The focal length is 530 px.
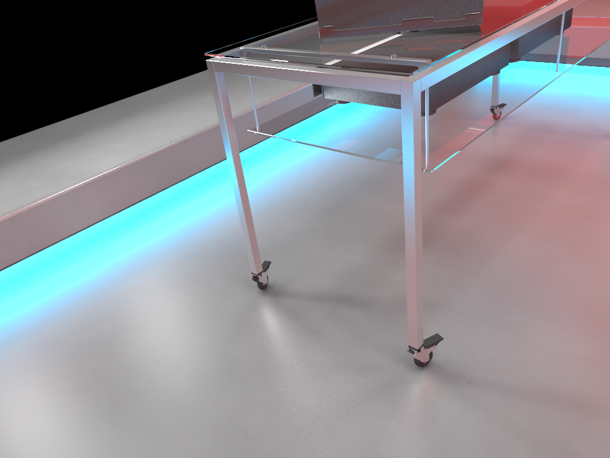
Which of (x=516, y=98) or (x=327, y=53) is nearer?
(x=327, y=53)

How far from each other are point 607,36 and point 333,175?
1056mm

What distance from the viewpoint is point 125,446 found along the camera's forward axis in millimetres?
1142

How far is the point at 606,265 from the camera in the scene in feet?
4.82

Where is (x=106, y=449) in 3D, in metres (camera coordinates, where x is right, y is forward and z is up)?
(-0.43, 1.14, -0.48)

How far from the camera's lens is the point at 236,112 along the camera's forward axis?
2.25 m

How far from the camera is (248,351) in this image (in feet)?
4.42

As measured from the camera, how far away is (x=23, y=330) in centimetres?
154

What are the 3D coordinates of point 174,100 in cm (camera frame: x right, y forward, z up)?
(-62, 253, 61)

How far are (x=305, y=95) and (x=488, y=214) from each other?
1.10 meters

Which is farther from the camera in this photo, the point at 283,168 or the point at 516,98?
the point at 283,168

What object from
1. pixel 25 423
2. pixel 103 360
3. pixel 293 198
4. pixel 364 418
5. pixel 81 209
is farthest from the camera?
pixel 293 198

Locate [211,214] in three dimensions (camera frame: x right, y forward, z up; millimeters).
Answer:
(-358, 2017, 56)

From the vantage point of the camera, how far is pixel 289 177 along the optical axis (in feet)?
7.27

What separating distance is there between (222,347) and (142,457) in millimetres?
337

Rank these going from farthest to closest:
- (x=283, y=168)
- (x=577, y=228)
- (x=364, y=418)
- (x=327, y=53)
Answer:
1. (x=283, y=168)
2. (x=577, y=228)
3. (x=364, y=418)
4. (x=327, y=53)

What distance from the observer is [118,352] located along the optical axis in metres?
1.41

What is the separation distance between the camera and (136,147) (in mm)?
2028

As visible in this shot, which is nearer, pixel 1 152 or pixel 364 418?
pixel 364 418

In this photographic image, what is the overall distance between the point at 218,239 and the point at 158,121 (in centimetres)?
73

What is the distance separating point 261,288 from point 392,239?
1.52 feet

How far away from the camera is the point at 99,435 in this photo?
1.18m

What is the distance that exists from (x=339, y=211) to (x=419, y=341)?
82 centimetres
